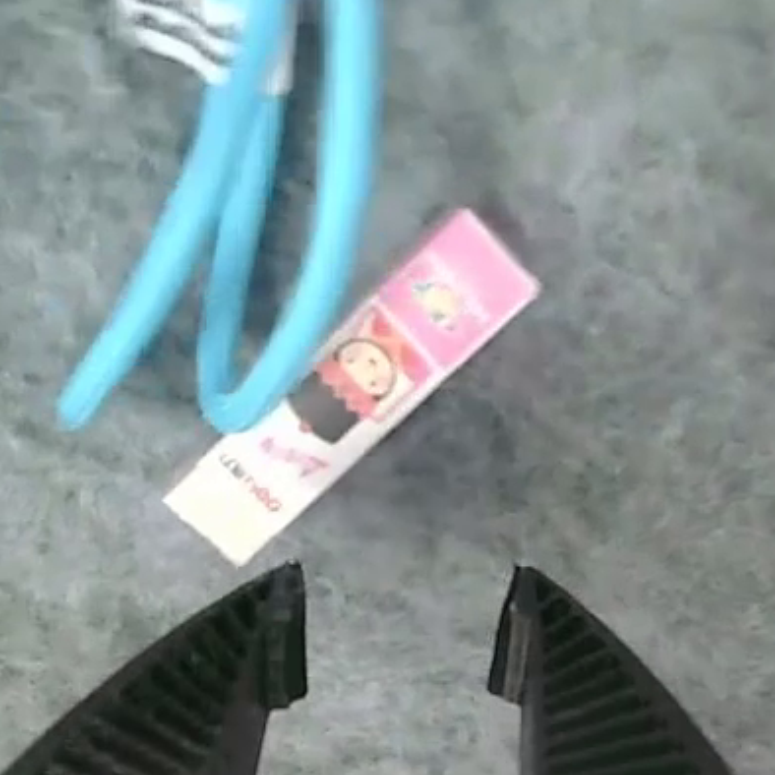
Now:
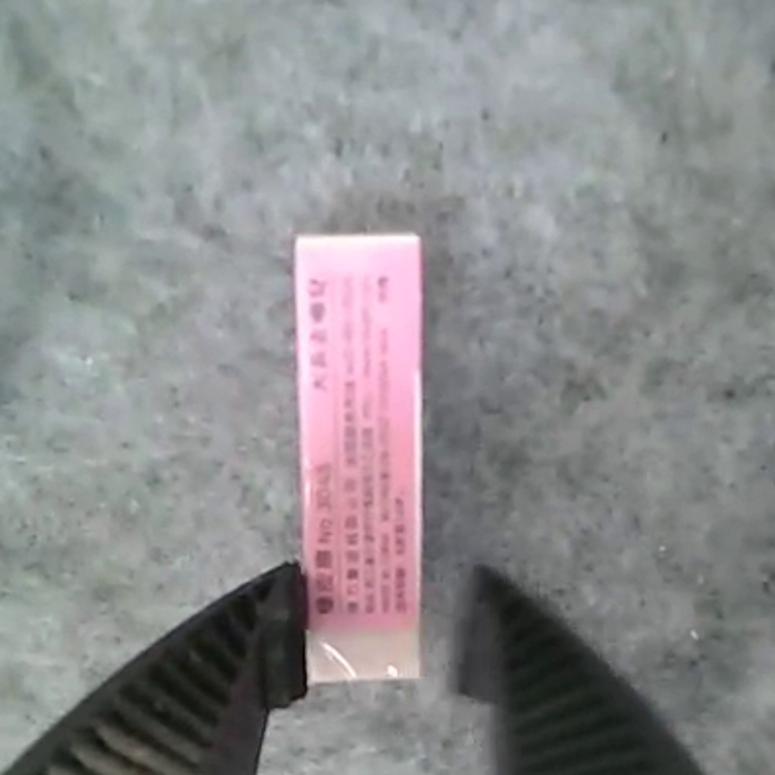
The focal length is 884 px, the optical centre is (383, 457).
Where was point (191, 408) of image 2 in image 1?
[486, 352]
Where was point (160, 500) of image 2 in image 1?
[426, 423]
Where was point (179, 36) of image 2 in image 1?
[612, 21]
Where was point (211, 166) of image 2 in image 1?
[591, 146]
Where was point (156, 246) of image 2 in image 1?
[514, 200]
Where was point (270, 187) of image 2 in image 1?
[633, 183]
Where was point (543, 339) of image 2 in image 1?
out of view
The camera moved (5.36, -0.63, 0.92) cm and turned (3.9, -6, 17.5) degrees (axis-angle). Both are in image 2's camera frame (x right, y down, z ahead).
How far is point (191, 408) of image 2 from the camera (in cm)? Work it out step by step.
In image 1: (486, 352)
Lens distortion: small
With the camera's turn undone = (486, 352) rotated by (-3.9, 6, -17.5) degrees = (551, 370)
Parallax in x = 551 − 191 = 360 px
Pixels from centre = 551 − 383 = 168 px
Depth = (focal length × move right − pixels from centre × move ahead) / parallax = (884 × 5.36 − 168 × 0.92) / 360 = (4738.24 − 154.56) / 360 = 4583.68 / 360 = 12.7 cm
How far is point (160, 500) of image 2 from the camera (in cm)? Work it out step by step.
In image 1: (426, 423)
Lens distortion: small
With the camera's turn undone = (426, 423) rotated by (-3.9, 6, -17.5) degrees = (515, 457)
Parallax in x = 515 − 160 = 355 px
Pixels from centre = 515 − 383 = 132 px
Depth = (focal length × move right − pixels from centre × move ahead) / parallax = (884 × 5.36 − 132 × 0.92) / 355 = (4738.24 − 121.44) / 355 = 4616.8 / 355 = 13.0 cm
